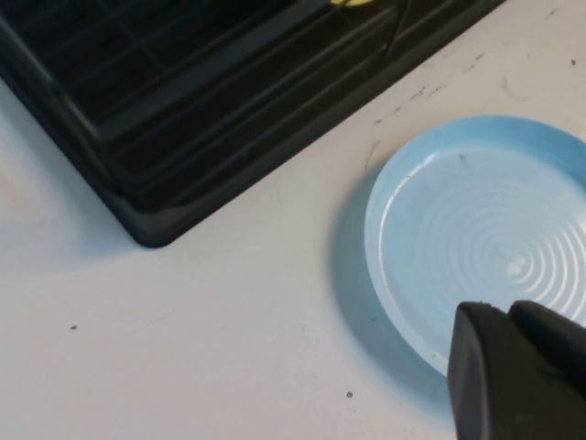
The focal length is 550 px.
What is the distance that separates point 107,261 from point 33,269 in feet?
0.146

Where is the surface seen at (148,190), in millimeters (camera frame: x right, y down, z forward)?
(-83, -22, 334)

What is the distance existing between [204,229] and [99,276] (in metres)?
0.071

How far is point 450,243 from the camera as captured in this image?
35.7 centimetres

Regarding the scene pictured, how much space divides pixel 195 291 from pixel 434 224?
0.160m

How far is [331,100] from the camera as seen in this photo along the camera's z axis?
0.377 meters

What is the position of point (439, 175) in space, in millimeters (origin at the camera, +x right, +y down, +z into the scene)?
(104, -35, 378)

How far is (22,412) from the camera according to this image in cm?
31.3

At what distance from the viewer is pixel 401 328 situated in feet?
1.053

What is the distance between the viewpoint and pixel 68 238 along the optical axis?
356 millimetres

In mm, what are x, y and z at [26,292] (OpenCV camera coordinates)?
(-159, 40, 340)

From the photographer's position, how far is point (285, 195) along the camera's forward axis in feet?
1.222

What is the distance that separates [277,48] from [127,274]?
0.623 ft

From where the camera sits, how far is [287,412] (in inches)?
12.39

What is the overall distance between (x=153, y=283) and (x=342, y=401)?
13.4 centimetres

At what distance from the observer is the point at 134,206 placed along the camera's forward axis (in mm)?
327

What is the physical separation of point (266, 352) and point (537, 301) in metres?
0.167

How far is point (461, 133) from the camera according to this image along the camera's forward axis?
38.3cm
